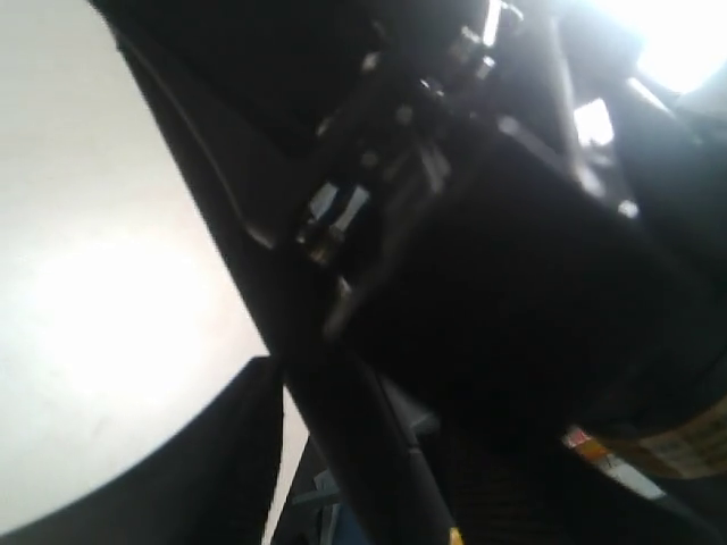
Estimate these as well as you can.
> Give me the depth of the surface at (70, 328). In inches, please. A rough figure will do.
Roughly 15 inches from the viewpoint.
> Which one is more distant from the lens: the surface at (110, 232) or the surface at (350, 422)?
The surface at (110, 232) is further away.
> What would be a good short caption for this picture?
Close-up of a glossy black object beside a pale surface
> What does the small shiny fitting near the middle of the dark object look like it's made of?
It looks like it's made of metal.
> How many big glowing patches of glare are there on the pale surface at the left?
Just one
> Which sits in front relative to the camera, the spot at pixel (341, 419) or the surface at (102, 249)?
The spot at pixel (341, 419), by the look of it.
